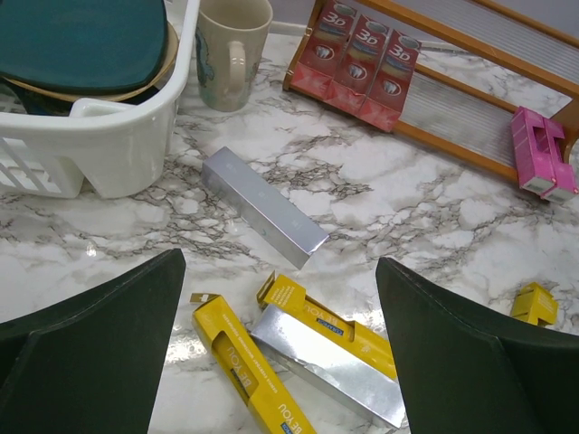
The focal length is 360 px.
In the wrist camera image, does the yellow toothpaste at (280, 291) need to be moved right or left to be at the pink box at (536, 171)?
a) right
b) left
a
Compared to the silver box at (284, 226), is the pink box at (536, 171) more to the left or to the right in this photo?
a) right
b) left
a
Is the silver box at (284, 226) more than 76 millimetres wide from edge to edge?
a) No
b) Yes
a
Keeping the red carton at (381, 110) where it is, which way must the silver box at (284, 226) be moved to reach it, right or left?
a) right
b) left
a
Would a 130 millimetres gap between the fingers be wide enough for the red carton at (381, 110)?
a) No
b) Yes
b
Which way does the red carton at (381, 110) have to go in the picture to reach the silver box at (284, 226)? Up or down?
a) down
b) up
a
